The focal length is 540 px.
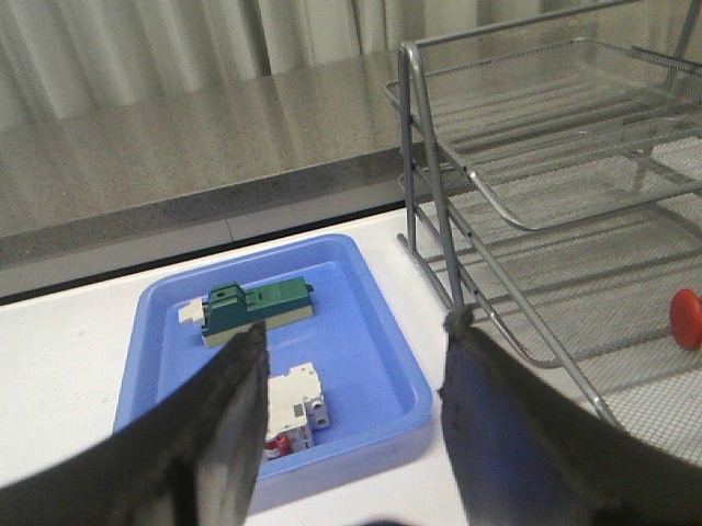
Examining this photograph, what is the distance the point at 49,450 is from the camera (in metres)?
0.487

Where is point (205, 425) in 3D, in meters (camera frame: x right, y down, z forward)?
(-0.021, 0.027, 0.077)

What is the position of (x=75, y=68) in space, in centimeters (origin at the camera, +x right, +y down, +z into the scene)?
(-59.2, -36.5, 116.1)

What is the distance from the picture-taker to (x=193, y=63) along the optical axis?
1.186 metres

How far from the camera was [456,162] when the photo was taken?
1.352 ft

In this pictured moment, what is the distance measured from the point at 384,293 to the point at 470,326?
49.9 cm

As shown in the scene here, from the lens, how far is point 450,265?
484mm

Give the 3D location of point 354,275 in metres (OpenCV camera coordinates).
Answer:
(0.003, 0.042, 0.608)

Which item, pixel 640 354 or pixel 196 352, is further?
pixel 196 352

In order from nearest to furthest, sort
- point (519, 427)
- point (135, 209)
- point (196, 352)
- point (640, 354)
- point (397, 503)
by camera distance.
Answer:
point (519, 427) < point (397, 503) < point (640, 354) < point (196, 352) < point (135, 209)

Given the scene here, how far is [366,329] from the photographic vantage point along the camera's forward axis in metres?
0.551

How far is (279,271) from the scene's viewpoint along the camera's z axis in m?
0.669

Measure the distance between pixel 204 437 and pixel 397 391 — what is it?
1.341 feet

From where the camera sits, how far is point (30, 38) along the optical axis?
3.590 ft

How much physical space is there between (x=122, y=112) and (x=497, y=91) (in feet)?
2.752

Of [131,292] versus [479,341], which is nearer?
[479,341]

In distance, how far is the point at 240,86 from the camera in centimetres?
119.6

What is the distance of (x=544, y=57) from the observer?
0.676 meters

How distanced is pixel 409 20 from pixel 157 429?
4.281ft

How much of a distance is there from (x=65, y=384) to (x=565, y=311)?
1.675ft

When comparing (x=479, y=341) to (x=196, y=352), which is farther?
(x=196, y=352)

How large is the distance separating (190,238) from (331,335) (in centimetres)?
29.2

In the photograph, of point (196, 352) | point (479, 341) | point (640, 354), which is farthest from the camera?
point (196, 352)
